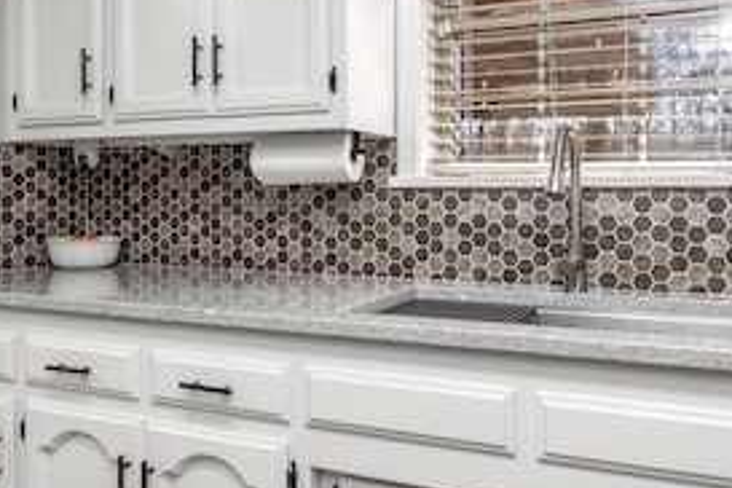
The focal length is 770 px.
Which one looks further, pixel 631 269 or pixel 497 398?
pixel 631 269

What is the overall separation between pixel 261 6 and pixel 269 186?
0.58 meters

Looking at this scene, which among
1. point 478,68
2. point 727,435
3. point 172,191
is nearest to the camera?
point 727,435

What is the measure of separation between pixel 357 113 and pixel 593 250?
0.68 metres

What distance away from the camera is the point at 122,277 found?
227 centimetres

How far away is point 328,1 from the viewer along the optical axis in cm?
187

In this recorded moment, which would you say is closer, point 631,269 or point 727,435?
point 727,435

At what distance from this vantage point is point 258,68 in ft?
6.47

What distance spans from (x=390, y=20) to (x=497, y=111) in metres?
0.39

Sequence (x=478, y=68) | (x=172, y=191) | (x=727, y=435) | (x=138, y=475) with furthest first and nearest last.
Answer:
1. (x=172, y=191)
2. (x=478, y=68)
3. (x=138, y=475)
4. (x=727, y=435)

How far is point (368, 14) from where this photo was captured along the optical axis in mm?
1961

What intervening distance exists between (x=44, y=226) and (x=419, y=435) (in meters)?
1.69

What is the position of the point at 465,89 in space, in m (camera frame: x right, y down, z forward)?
(0.28, -0.44, 2.14)

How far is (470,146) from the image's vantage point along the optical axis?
2.14 meters

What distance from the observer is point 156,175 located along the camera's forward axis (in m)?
2.57

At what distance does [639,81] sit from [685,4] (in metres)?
0.22

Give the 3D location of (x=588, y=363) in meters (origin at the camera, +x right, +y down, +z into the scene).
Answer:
(0.39, 0.20, 1.32)

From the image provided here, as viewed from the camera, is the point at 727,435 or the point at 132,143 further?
the point at 132,143

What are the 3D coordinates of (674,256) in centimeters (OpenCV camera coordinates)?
(74, 2, 182)

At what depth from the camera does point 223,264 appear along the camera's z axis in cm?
244

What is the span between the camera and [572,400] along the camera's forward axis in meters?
1.34

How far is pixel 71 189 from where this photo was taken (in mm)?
2686

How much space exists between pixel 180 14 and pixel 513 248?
1.10 meters
